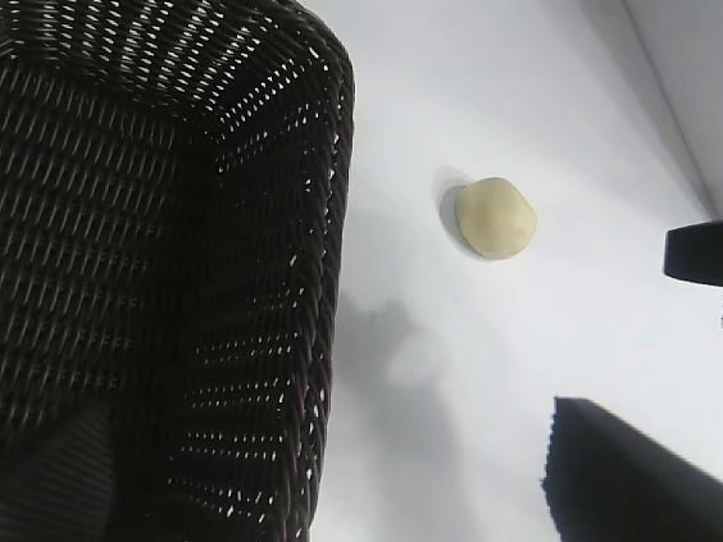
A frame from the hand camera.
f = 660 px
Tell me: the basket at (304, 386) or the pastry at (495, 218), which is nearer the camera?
The basket.

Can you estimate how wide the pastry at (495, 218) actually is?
3.1 inches.

